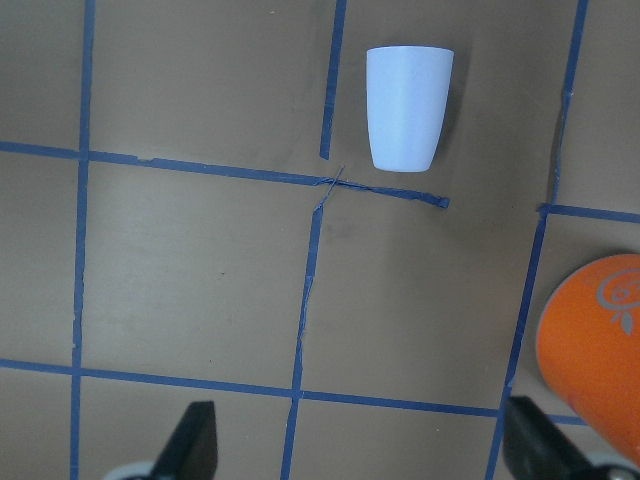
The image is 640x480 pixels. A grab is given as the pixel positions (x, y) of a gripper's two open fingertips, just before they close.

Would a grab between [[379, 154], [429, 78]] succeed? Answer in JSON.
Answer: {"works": false, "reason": "too_narrow"}

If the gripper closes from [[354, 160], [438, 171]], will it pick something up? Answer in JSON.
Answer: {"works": false, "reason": "off_balance"}

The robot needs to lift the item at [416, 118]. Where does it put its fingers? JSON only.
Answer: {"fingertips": [[356, 111], [453, 116]]}

